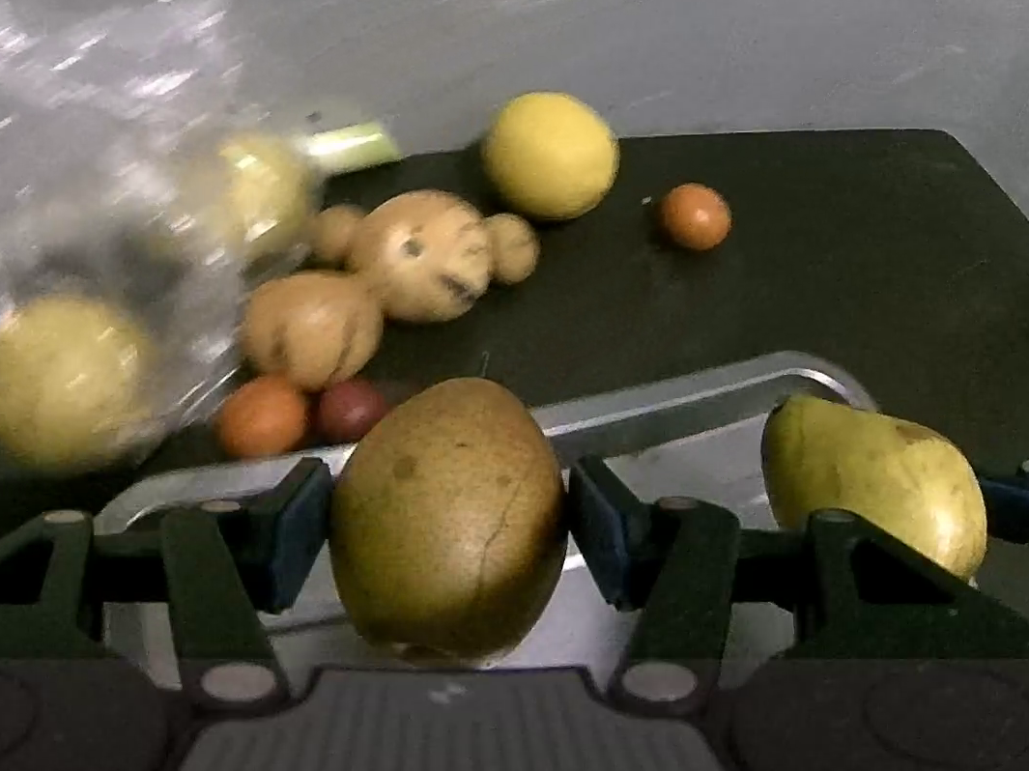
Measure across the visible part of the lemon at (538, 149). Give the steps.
Real size: about 5.7 cm
Edge pixels: (494, 119), (605, 195)
Apparent size = sqrt((605 - 494)^2 + (195 - 119)^2) = 135 px
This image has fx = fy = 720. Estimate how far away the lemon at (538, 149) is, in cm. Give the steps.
Distance from the camera = focal length * real size / apparent size = 720 * 5.7 / 135 = 30.4 cm
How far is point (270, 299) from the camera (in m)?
0.23
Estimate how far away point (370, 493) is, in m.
0.12
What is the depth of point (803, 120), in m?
0.41
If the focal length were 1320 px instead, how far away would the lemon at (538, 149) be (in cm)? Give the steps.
Distance from the camera = focal length * real size / apparent size = 1320 * 5.7 / 135 = 55.7 cm
